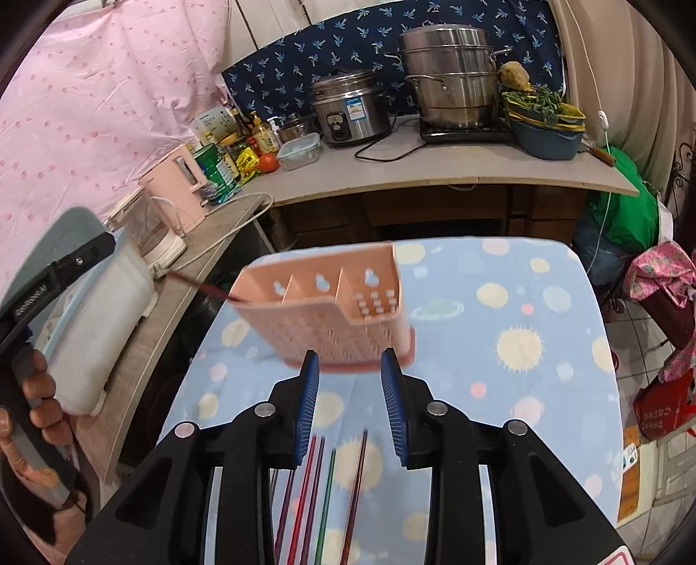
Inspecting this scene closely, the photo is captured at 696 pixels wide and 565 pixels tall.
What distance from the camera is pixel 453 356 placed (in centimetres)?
31.1

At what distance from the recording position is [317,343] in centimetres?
30.2

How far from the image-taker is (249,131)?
3.097ft

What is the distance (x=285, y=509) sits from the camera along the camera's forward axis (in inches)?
9.30

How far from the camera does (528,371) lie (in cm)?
26.0

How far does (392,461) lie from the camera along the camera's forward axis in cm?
25.0

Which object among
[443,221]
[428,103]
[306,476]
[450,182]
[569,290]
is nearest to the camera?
[306,476]

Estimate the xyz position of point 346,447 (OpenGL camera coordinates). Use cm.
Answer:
(-0.4, -18.0, -27.6)

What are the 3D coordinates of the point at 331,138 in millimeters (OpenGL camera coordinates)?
(-63, 521, -811)

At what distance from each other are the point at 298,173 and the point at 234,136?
477mm

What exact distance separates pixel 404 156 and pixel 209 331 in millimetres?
655

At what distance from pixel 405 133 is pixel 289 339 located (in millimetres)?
832

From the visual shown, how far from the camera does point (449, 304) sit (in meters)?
0.363

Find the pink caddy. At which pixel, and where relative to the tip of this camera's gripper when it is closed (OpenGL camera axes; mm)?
(331,313), offset (-19, 17, -122)

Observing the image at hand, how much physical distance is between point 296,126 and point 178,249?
2.258 ft

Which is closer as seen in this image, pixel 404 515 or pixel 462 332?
pixel 404 515

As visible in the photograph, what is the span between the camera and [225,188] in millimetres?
806

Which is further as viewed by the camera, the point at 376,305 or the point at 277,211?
the point at 277,211

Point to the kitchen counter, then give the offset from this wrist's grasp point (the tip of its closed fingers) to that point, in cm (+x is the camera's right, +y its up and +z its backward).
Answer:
[435,168], offset (20.4, 33.4, -45.1)
